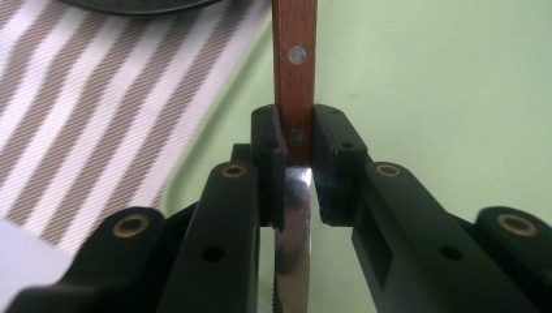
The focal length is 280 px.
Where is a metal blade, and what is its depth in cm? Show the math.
Position in the image: (292, 260)
Edge pixels: (275, 239), (310, 240)
Apparent span = √((310 - 275)² + (240 - 239)²) = 35 px
Real span ≈ 1.3 cm
Depth = focal length · real span / apparent span = 280 · 1.3 / 35 = 10.4 cm
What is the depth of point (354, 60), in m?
0.162
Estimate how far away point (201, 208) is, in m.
0.065
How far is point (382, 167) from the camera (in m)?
0.081
